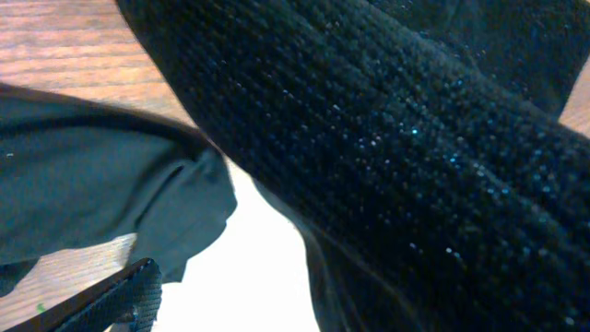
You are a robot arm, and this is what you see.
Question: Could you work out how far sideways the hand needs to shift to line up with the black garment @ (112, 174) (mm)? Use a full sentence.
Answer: The TCP must translate sideways to align with the black garment @ (112, 174), by 145 millimetres to the left.

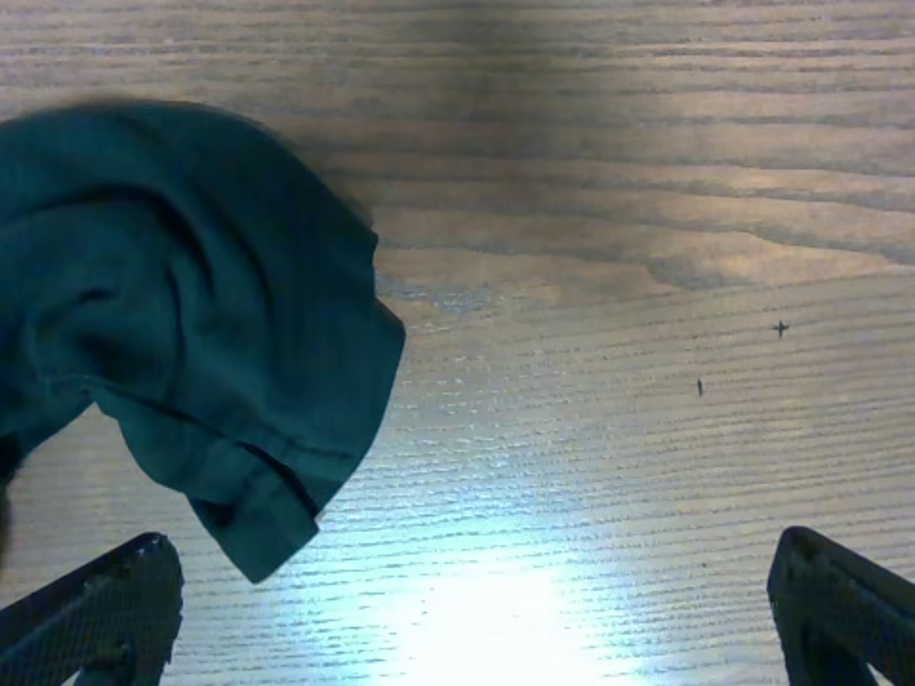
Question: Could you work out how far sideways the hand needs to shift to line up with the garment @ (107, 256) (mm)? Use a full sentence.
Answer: The TCP must translate sideways to align with the garment @ (107, 256), by 106 millimetres to the left.

